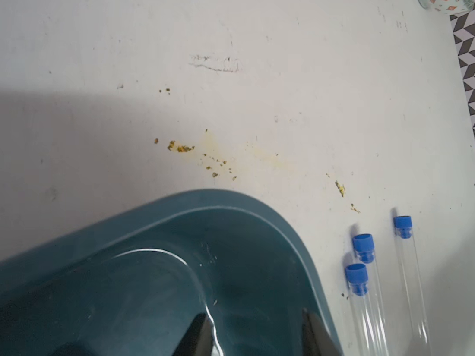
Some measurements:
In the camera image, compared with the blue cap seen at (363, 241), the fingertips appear lower.
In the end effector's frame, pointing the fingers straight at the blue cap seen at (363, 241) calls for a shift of 10.2 cm right and 8.0 cm down.
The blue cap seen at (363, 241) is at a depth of 23.8 cm.
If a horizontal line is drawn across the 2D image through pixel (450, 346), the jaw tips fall above it.
